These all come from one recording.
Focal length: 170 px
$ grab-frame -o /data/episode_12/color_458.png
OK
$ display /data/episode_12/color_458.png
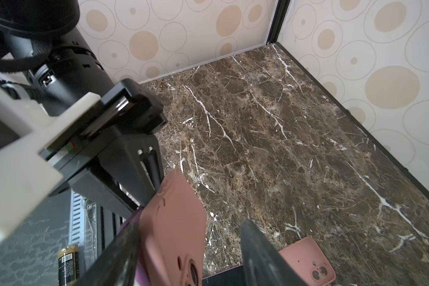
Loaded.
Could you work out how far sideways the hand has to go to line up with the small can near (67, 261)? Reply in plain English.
Close to 0.258 metres to the left.
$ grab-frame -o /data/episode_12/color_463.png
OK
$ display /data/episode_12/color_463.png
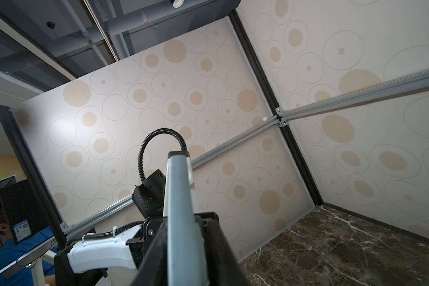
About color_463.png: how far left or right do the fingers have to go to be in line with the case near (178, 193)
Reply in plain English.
Approximately 0.005 metres to the left.
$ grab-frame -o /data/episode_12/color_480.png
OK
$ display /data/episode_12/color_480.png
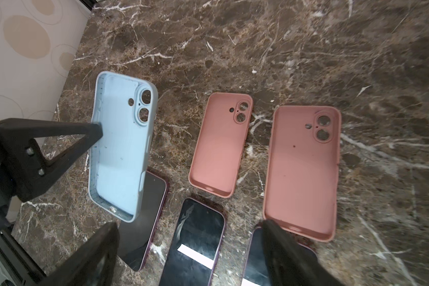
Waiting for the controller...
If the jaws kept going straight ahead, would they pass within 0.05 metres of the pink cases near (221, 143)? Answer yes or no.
no
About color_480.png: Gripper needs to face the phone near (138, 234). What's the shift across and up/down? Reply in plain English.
0.086 metres to the left and 0.193 metres down to line up with the phone near (138, 234).
